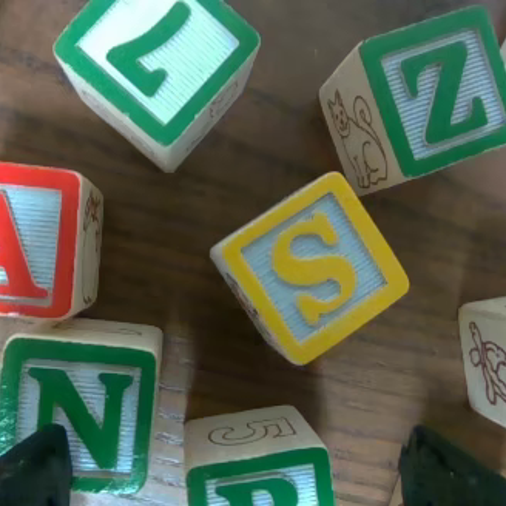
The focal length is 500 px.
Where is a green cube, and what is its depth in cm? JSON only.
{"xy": [79, 383], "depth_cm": 9.6}
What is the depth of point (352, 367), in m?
0.14
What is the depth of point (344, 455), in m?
0.14
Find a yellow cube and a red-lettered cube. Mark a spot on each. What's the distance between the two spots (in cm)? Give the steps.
Yellow cube: at (309, 264), depth ≈ 10.1 cm
Red-lettered cube: at (10, 215), depth ≈ 9.5 cm
Gap across the image ≈ 5.8 cm
Depth gap = 10.1 − 9.5 = 0.6 cm
Straight-line distance = √(gap across the image² + depth gap²) = √(5.8² + 0.6²) = 5.8 cm
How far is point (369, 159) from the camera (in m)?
0.12
